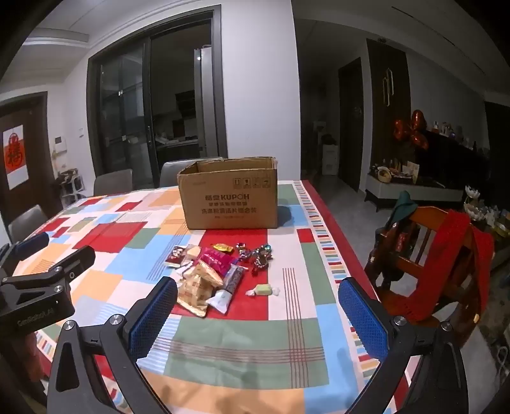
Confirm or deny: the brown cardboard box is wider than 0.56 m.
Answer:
no
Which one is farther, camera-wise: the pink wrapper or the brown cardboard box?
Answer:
the brown cardboard box
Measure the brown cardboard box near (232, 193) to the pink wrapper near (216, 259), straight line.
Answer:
0.161 m
